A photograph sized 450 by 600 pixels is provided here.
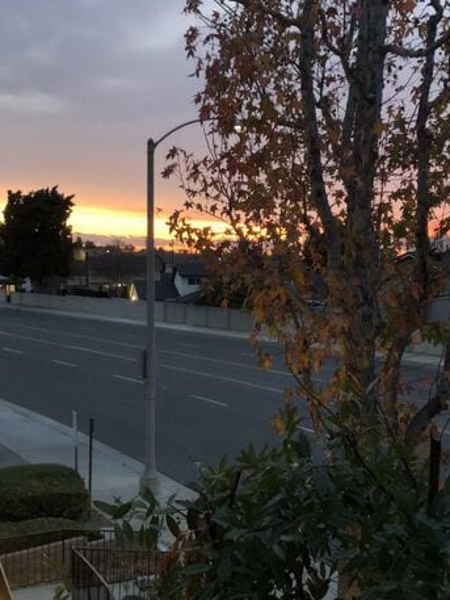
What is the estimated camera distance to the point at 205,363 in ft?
112

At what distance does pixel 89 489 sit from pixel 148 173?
6.32 meters

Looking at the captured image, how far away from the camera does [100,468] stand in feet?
55.9

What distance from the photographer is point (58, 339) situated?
4335cm

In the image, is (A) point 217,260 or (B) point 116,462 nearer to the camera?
(A) point 217,260

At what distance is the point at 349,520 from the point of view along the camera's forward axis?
2794 millimetres

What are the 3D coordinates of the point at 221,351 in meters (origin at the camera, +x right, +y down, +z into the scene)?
(-0.20, 2.60, 38.77)

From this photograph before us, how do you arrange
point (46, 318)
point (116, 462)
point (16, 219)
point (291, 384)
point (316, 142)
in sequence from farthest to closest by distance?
point (16, 219) > point (46, 318) > point (291, 384) > point (116, 462) > point (316, 142)

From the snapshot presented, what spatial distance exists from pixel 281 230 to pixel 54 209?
7519 cm

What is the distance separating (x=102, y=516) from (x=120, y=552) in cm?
303

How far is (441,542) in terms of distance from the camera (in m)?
2.65

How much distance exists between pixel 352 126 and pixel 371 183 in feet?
1.62

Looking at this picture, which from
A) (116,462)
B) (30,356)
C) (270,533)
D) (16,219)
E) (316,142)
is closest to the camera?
(270,533)

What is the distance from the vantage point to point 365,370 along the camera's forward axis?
4.82m

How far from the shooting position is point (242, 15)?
584cm

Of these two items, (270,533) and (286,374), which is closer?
(270,533)

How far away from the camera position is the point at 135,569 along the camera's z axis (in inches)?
369

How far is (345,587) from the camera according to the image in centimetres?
351

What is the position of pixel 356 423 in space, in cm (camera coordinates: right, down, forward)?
(68, 64, 392)

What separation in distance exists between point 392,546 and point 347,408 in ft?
2.81

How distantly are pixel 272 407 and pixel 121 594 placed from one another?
571 inches

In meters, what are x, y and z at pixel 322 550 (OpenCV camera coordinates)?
(0.35, 0.91, 2.77)
